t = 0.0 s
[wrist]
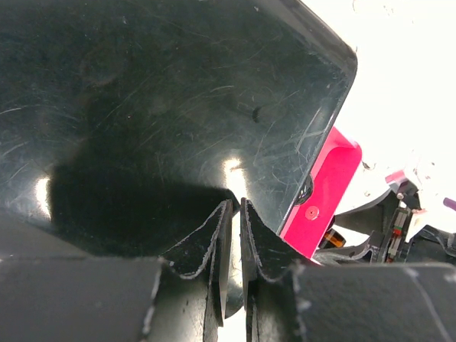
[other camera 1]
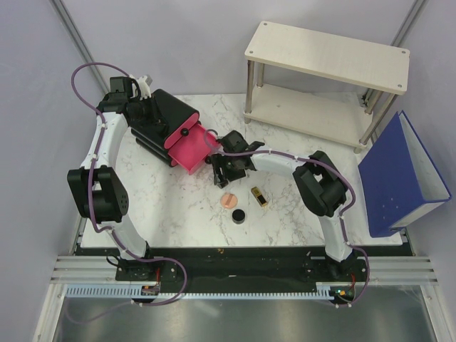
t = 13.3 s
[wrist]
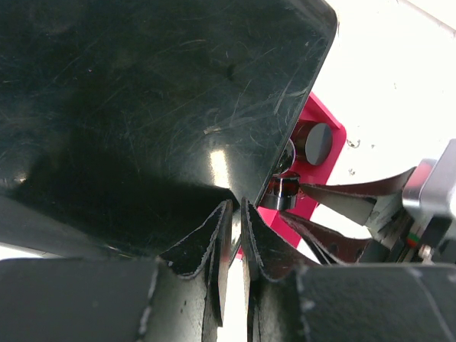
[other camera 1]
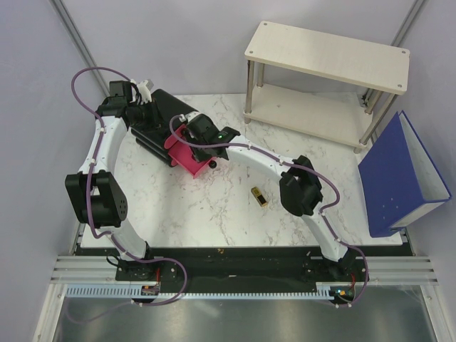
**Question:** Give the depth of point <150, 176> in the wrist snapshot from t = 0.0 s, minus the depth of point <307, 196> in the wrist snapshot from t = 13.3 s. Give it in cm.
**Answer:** -16.4 cm

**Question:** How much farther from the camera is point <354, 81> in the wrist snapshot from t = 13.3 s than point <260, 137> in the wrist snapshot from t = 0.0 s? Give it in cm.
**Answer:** 25.0 cm

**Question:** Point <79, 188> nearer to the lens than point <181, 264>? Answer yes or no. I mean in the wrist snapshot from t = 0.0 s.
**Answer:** no

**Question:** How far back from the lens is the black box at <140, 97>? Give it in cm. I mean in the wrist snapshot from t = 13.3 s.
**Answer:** roughly 13.7 cm

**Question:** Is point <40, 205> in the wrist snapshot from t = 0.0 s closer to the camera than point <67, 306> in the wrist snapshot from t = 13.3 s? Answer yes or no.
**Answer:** no

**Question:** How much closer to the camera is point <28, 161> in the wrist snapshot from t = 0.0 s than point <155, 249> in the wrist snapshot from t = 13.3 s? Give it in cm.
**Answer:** 2.5 cm

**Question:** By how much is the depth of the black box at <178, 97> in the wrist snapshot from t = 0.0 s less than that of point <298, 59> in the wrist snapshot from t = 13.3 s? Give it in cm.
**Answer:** 2.4 cm

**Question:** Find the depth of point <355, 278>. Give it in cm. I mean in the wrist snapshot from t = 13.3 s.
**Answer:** roughly 3.3 cm

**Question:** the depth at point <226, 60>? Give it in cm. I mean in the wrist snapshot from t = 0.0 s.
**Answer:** roughly 15.2 cm

